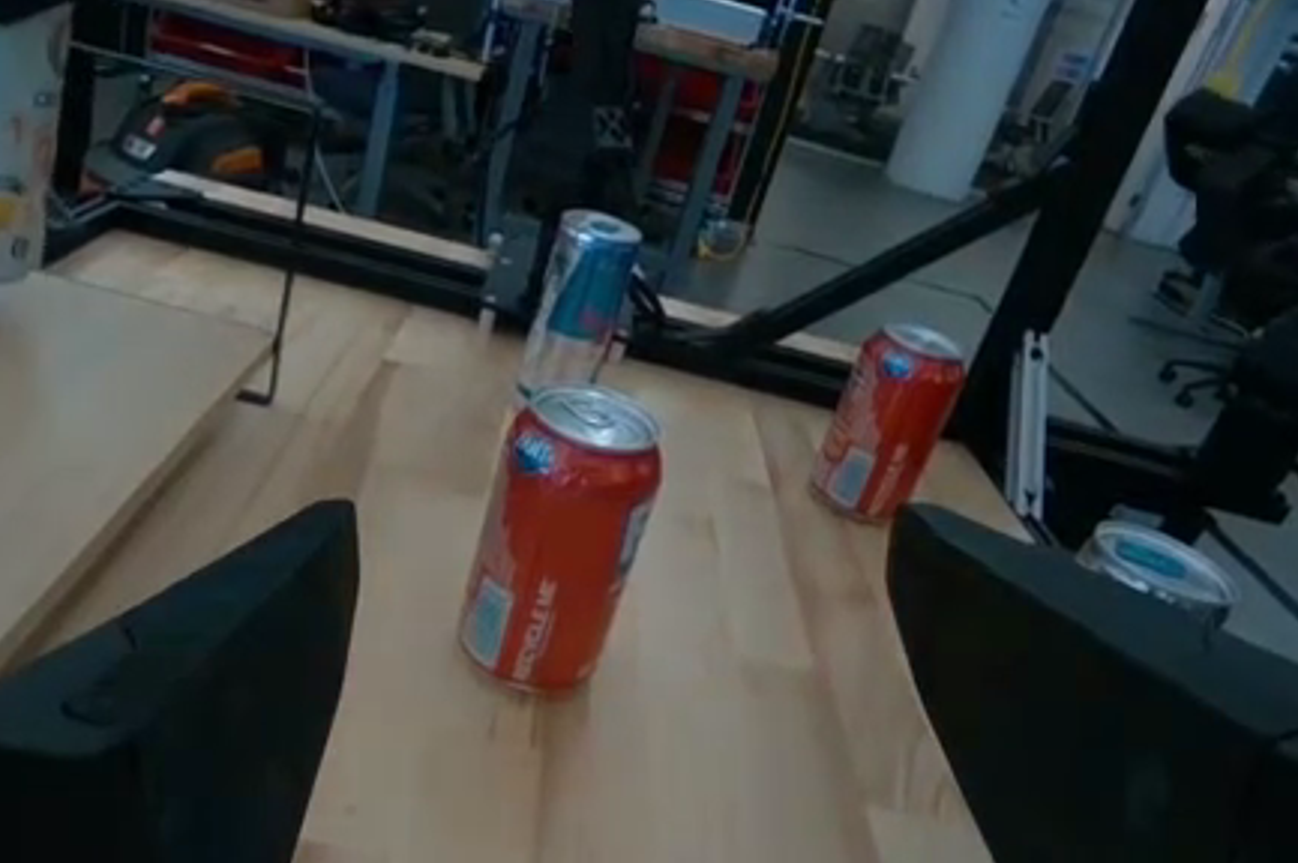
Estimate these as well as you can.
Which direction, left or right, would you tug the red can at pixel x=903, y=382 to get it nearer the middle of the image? left
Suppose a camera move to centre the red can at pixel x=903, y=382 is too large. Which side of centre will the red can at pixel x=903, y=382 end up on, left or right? left
